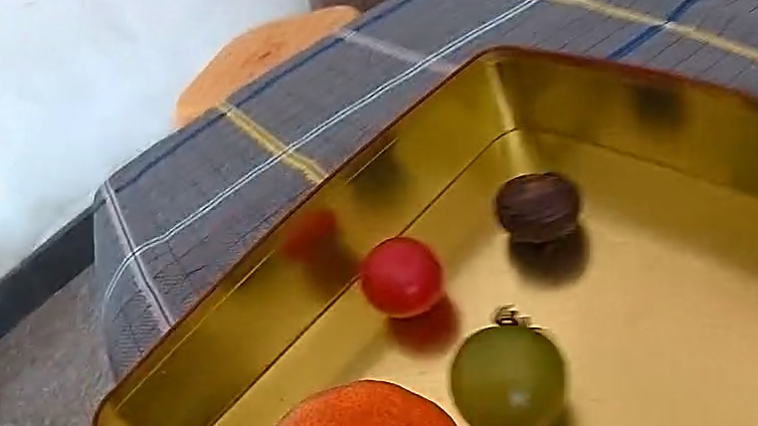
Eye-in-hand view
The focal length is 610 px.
Operator: To switch this shot from landscape to portrait, suppose you rotate it a quarter turn to the right, clockwise. Would the dark brown fruit at (535, 209) then sit below or above the tomato at (403, 281)?
Robot: below
Operator: If the dark brown fruit at (535, 209) shifted slightly right in the frame, would the horizontal distance between the dark brown fruit at (535, 209) and the tomato at (403, 281) shrink?
Robot: no
